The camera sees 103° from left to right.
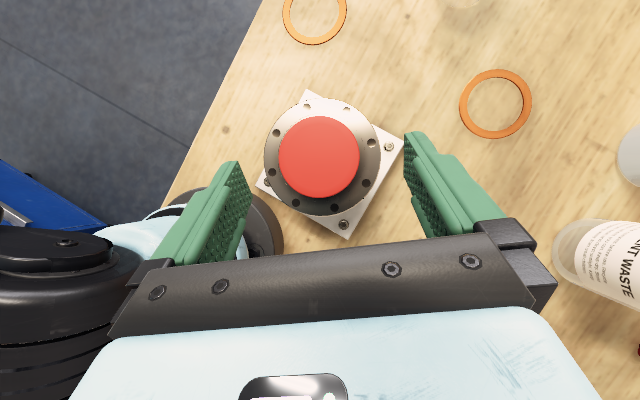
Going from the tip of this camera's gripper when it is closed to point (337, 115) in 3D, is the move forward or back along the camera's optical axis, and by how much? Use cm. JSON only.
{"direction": "forward", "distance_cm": 8.8}

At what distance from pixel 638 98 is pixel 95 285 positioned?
524 mm

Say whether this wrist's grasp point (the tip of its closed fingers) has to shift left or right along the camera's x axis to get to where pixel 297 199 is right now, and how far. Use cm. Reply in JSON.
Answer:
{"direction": "left", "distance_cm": 2.3}

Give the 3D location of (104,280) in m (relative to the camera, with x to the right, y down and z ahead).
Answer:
(-0.110, 0.041, 0.130)

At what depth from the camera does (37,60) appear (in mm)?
1368

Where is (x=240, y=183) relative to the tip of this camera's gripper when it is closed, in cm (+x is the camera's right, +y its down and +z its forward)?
(-4.8, 1.0, -0.4)

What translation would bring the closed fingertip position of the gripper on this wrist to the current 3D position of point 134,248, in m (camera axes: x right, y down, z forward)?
(-0.131, 0.053, 0.027)

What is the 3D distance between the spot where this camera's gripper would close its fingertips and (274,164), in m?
0.11

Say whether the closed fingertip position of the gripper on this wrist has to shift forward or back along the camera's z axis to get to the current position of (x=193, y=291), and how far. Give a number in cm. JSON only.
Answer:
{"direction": "back", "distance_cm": 8.7}

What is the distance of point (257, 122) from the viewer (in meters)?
0.34

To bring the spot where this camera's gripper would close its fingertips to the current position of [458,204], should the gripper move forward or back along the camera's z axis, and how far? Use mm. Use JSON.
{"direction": "back", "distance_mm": 65}

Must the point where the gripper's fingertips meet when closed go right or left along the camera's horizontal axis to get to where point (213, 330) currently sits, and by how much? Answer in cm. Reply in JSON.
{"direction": "left", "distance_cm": 2.5}

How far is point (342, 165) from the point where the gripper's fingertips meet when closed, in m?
0.08

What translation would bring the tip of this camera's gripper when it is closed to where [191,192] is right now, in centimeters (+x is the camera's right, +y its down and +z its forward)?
(-15.5, 1.0, 15.2)

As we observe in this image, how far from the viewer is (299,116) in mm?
245

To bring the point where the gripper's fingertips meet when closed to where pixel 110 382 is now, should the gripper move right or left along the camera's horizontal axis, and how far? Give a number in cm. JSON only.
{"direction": "left", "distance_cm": 4.3}

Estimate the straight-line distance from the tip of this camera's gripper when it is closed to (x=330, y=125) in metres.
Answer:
0.09

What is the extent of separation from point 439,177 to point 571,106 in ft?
1.08

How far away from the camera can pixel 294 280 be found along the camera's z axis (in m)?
0.06

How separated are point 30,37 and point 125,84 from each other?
0.61m
